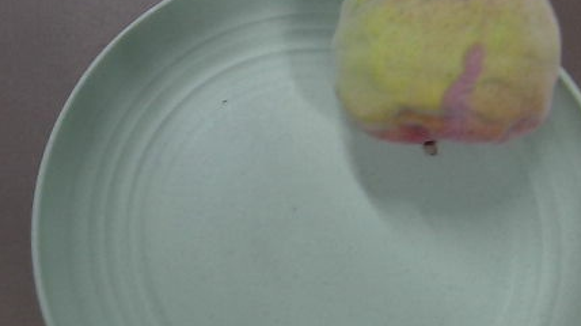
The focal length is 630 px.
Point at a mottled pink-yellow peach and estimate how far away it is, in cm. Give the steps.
Position in the image: (445, 49)
Endpoints: (335, 52), (559, 52)
Size in pixels = 559 - 335 = 224 px
Real size ≈ 7.5 cm
Distance from the camera = focal length * real size / size in pixels = 630 * 7.5 / 224 = 21.1 cm
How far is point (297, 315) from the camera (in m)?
0.260
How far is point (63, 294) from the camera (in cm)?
25.6
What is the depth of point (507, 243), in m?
0.256
